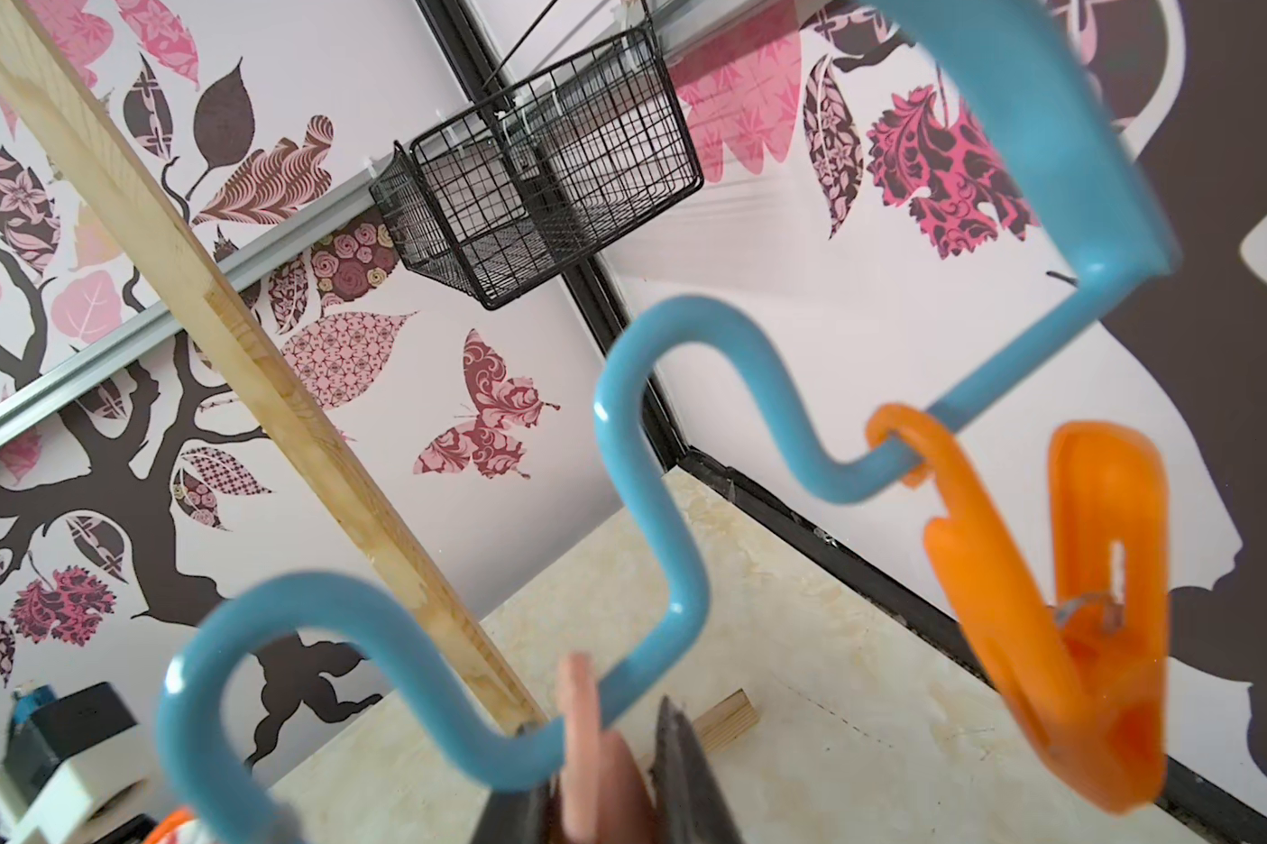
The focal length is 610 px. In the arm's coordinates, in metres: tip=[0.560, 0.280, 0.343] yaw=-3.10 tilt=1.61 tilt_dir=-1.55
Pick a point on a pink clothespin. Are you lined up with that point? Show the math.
Pink clothespin: at (585, 732)
Where the gripper would land if lowered vertically: (601, 753)
Offset right in the picture: about 0.006 m (as if seen from straight overhead; perspective puts the point's pixel left of the landing spot)
Offset up in the picture: about -0.012 m (as if seen from straight overhead; perspective puts the point's pixel above the landing spot)
Picture right, in the arm's axes = (cos(yaw), sin(yaw)) = (cos(-3.10), sin(-3.10)) = (-0.999, -0.042)
Picture up, in the arm's axes = (-sin(yaw), cos(yaw)) = (0.042, -0.999)
Move = offset right * picture right + offset up * picture up = 0.006 * (-0.999, -0.042) + (-0.012) * (0.042, -0.999) = (-0.006, 0.012) m
New position = tip + move = (0.560, 0.280) + (-0.006, 0.012) = (0.554, 0.292) m
Length of the move = sqrt((-0.006)^2 + 0.012^2) = 0.013 m
Lined up (within 0.02 m)? 0.013 < 0.02, so yes
